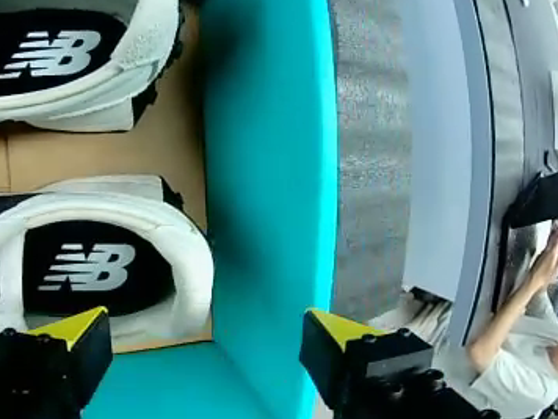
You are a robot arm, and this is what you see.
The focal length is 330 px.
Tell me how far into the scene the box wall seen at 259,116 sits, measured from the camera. 165 millimetres from the camera.
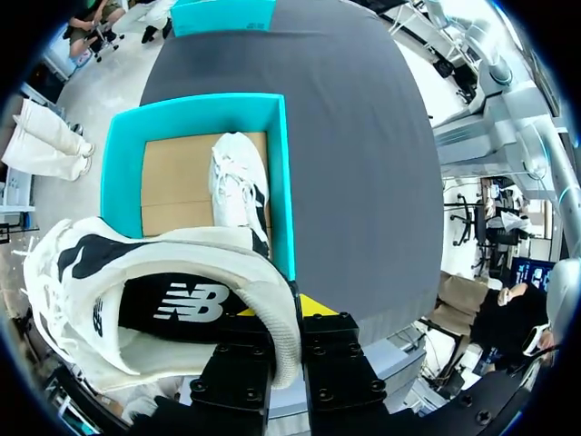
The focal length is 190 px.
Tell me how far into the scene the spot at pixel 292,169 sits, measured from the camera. 404 millimetres from the camera.
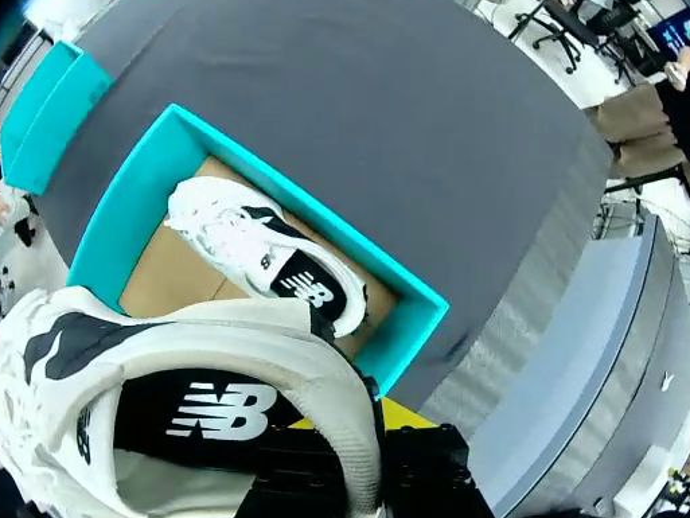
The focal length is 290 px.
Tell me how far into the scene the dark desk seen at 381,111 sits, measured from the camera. 402 millimetres from the camera.
